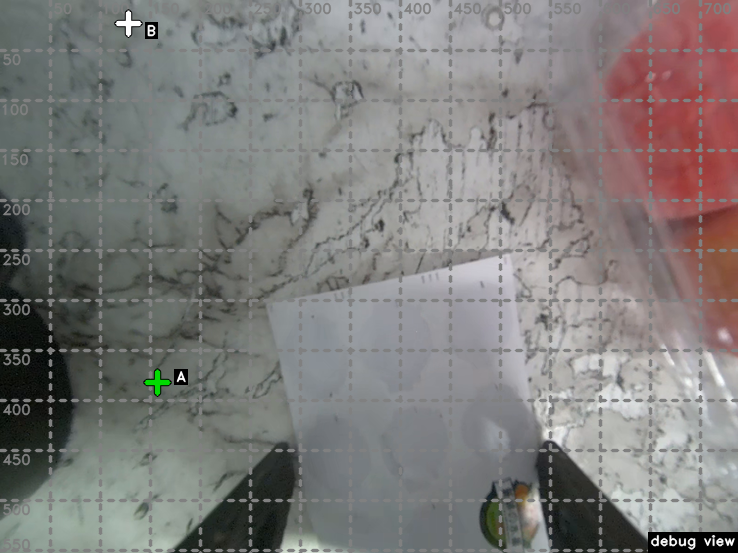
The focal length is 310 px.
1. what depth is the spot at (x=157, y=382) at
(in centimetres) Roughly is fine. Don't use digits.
ten centimetres
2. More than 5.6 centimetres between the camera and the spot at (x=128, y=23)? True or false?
true
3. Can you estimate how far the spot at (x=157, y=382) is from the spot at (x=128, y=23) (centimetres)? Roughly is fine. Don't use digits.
nine centimetres
